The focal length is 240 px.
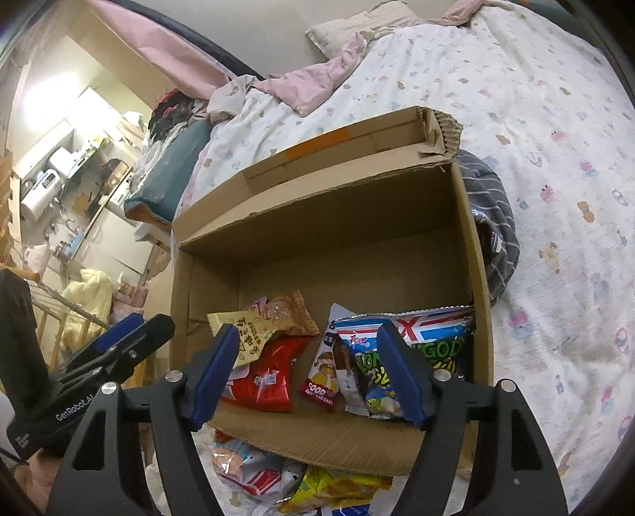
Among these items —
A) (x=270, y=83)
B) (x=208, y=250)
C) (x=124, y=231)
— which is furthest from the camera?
(x=124, y=231)

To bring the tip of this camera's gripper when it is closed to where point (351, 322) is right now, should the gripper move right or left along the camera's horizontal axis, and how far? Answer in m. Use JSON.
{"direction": "right", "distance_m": 0.033}

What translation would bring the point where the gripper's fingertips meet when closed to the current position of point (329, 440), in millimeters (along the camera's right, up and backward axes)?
(16, -96, -20)

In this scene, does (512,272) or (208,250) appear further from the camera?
(208,250)

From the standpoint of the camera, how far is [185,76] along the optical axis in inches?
26.32

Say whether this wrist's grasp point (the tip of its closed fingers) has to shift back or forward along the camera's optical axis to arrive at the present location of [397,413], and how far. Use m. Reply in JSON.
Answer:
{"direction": "forward", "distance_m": 0.020}

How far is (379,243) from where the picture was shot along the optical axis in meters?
0.24

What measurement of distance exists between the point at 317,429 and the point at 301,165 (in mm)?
331

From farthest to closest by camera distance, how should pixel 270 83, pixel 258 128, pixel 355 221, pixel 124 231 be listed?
pixel 124 231 → pixel 270 83 → pixel 258 128 → pixel 355 221

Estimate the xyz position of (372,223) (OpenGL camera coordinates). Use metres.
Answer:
(0.057, 0.036, -0.206)

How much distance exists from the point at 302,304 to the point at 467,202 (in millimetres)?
201

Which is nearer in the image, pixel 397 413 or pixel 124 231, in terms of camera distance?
pixel 397 413

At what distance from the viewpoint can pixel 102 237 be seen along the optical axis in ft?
6.04

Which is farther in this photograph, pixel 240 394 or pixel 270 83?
pixel 270 83

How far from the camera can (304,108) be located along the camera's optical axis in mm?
598

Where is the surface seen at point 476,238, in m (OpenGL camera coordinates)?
(0.090, 0.014, -0.107)

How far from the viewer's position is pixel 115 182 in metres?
2.06

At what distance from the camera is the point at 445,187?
0.472ft

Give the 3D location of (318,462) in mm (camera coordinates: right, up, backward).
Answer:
(7, -125, -118)

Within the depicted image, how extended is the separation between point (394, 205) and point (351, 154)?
0.17 meters

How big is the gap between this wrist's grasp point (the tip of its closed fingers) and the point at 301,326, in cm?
11.9

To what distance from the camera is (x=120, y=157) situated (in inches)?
83.27

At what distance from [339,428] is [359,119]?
1.611 ft

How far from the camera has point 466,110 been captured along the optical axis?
0.28 metres

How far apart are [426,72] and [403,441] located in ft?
2.11

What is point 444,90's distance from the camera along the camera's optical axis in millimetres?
323

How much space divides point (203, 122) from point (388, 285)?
81.8 cm
